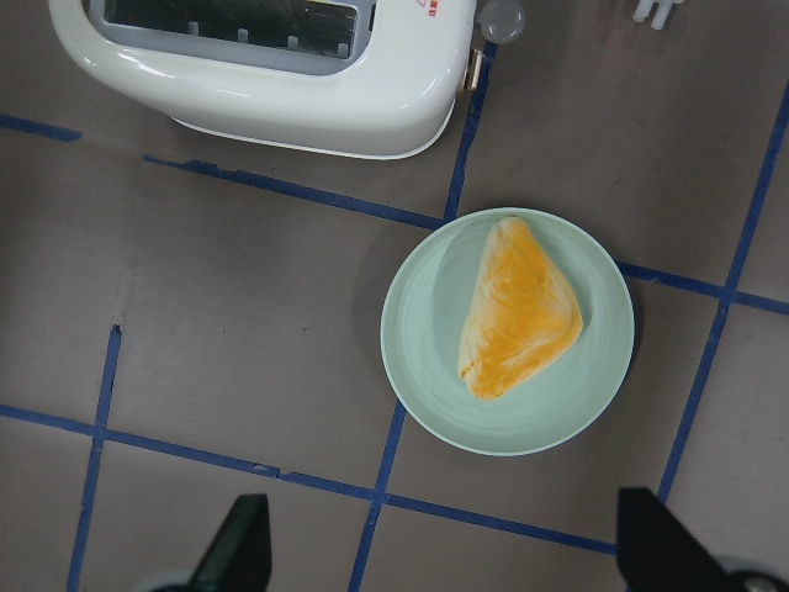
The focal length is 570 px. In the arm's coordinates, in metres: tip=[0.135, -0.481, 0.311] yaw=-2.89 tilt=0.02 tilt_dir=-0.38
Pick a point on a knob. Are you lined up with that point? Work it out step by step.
Knob: at (501, 19)
Where the gripper would land: (419, 337)
Offset right in the picture ~ 0.043 m
Offset up in the picture ~ 0.195 m
Picture right, in the arm's axes = (cos(yaw), sin(yaw)) = (cos(-2.89), sin(-2.89)) = (-0.969, -0.249)
Picture up, in the arm's axes = (-sin(yaw), cos(yaw)) = (0.249, -0.969)
Move = offset right * picture right + offset up * picture up = 0.043 * (-0.969, -0.249) + 0.195 * (0.249, -0.969) = (0.007, -0.200) m
Target = tip + move = (0.135, -0.481) + (0.007, -0.200) = (0.142, -0.681) m
Distance to move = sqrt(0.007**2 + (-0.200)**2) = 0.200 m
Lined up (within 0.02 m)? 0.200 >= 0.02, so no
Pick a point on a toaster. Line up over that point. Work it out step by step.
Toaster: at (266, 61)
Where the gripper would land: (419, 337)
Offset right in the picture ~ -0.080 m
Offset up in the picture ~ 0.170 m
Picture right, in the arm's axes = (cos(yaw), sin(yaw)) = (cos(-2.89), sin(-2.89)) = (-0.969, -0.249)
Picture up, in the arm's axes = (-sin(yaw), cos(yaw)) = (0.249, -0.969)
Move = offset right * picture right + offset up * picture up = -0.080 * (-0.969, -0.249) + 0.170 * (0.249, -0.969) = (0.120, -0.145) m
Target = tip + move = (0.135, -0.481) + (0.120, -0.145) = (0.255, -0.626) m
Distance to move = sqrt(0.120**2 + (-0.145)**2) = 0.188 m
Lined up already (within 0.02 m)? 0.188 >= 0.02, so no
